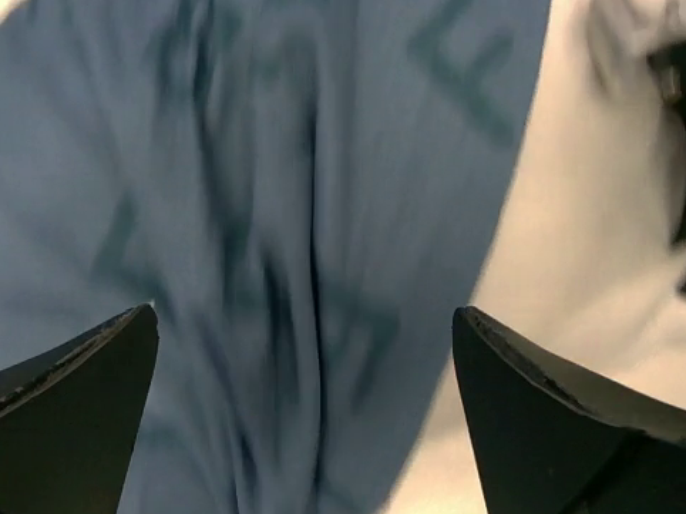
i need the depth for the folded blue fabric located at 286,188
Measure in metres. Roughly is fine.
0.20 metres
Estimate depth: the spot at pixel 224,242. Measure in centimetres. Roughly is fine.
21 centimetres
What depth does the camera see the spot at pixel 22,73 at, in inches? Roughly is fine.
8 inches
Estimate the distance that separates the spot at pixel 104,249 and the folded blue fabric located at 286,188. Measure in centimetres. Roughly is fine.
7 centimetres
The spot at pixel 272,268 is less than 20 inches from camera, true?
yes
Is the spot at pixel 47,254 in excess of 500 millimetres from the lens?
no
